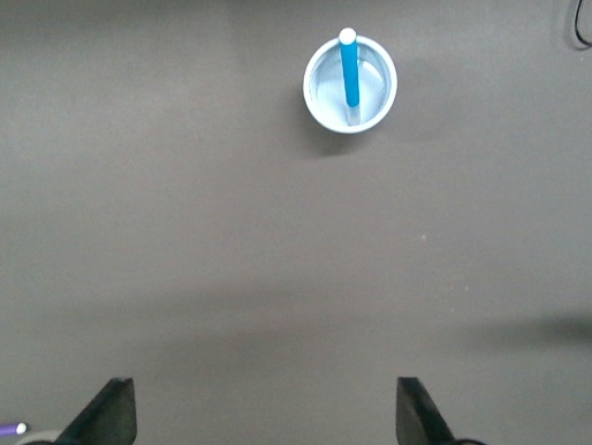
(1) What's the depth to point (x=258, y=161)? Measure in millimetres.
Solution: 558 mm or so.
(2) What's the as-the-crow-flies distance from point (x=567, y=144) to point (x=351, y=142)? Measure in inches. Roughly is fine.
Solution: They're about 10 in apart.
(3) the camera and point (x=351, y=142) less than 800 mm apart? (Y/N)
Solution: Y
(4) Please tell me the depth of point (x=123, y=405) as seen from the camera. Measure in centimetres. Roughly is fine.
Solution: Point (x=123, y=405) sits about 14 cm away.
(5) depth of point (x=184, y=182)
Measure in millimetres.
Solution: It's about 572 mm away.
